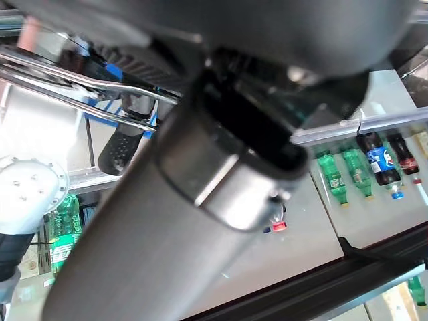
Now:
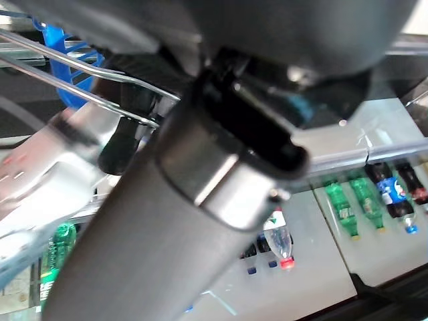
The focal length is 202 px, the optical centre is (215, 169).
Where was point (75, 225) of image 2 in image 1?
[77, 195]
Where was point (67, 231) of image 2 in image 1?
[70, 202]
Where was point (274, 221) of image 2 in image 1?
hidden
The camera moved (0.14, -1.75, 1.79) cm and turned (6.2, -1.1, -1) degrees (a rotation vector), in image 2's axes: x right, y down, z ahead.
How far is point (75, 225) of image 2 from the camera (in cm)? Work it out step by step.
Match in image 1: (77, 195)
Lens distortion: small
Without the rotation = (77, 195) rotated by (-6.2, 1.1, 1) degrees = (79, 215)
Parallax in y = 215 - 225 = -10 px
Pixels from centre = 215 - 169 = 46 px
Depth = (focal length × move down - pixels from centre × move ahead) / parallax = (202 × (-1.75) - 46 × 1.79) / (-10) = (-353.5 - 82.34) / (-10) = -435.84 / (-10) = 43.6 cm
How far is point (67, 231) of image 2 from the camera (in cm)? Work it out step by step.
Match in image 1: (70, 202)
Lens distortion: small
Without the rotation = (70, 202) rotated by (-6.2, 1.1, 1) degrees = (72, 222)
Parallax in y = 222 - 231 = -9 px, too small to triangulate
Depth ≈ 42.3 cm
